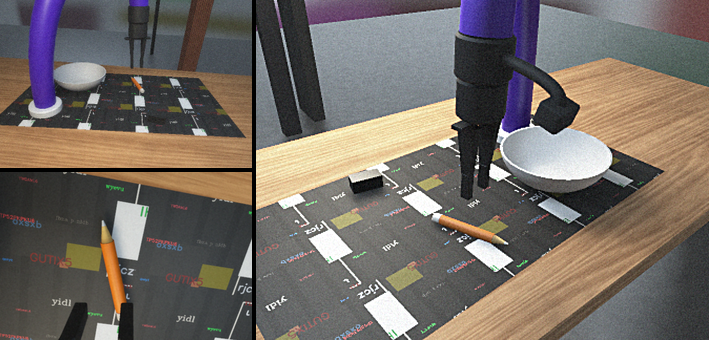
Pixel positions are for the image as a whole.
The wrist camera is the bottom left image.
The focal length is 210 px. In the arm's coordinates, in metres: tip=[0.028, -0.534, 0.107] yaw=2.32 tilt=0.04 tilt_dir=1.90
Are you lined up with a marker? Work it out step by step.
Marker: at (112, 269)
Where the gripper would land: (109, 272)
Gap right in the image ≈ 0.003 m
Gap up in the image ≈ 0.005 m
Image right, in the arm's axes = (cos(yaw), sin(yaw)) = (cos(2.32), sin(2.32)) = (-0.681, 0.732)
Image up, in the arm's axes = (-sin(yaw), cos(yaw)) = (-0.732, -0.681)
Move = gap right × image right + gap up × image up = 0.003 × (-0.681, 0.732) + 0.005 × (-0.732, -0.681) = (-0.006, -0.001) m
Target = tip + move = (0.028, -0.534) + (-0.006, -0.001) = (0.022, -0.535) m
Distance to move = √((-0.006)² + (-0.001)²) = 0.006 m
Lined up (within 0.02 m)? 0.006 < 0.02, so yes
